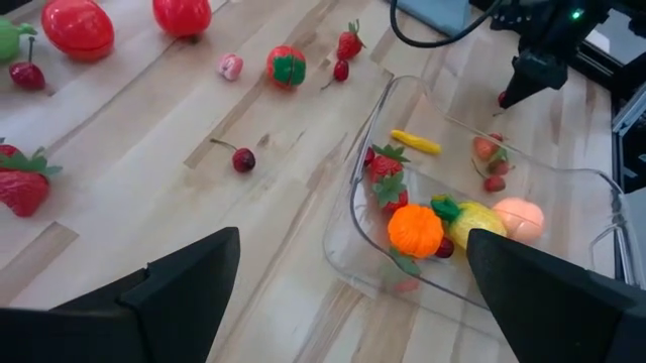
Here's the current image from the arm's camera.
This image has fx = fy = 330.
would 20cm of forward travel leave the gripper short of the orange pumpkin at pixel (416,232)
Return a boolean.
False
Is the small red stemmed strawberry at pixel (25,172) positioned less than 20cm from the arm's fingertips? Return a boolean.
False
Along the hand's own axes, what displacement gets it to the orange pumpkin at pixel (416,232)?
7.3cm to the right, 8.9cm down and 17.2cm forward
